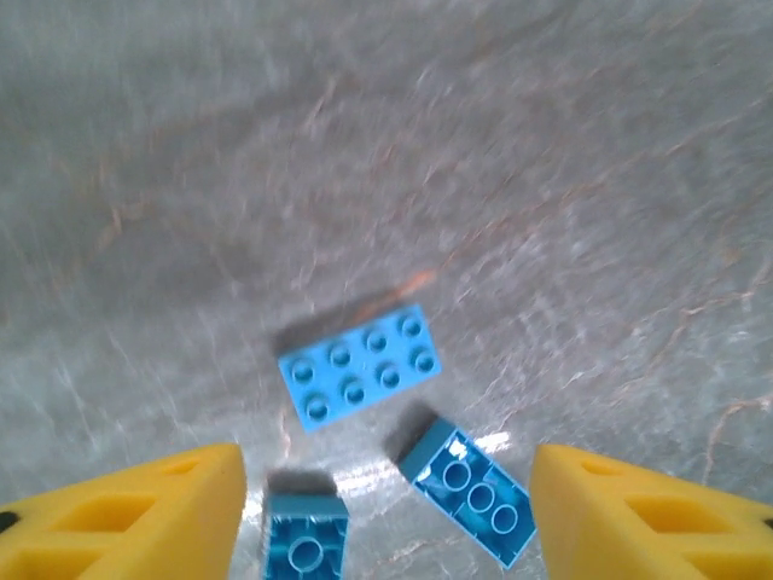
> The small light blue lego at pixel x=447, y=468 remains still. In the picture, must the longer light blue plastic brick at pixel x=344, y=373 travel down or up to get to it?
Down
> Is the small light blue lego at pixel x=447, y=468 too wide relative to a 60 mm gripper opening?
No
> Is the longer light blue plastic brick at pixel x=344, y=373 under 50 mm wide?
Yes
